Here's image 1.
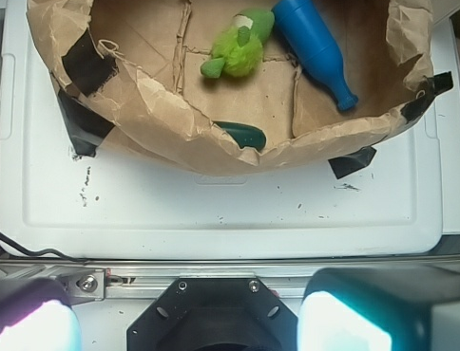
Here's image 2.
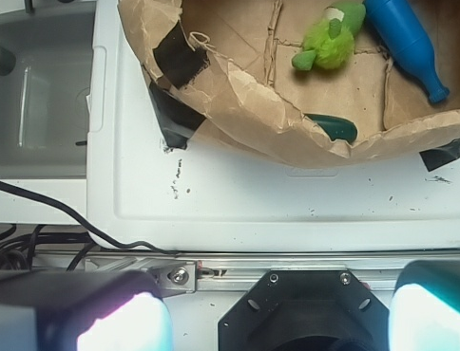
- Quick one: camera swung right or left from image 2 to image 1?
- Right.
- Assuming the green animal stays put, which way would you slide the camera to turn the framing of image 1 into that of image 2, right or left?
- Left.
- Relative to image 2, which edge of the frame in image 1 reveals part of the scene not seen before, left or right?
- Right.
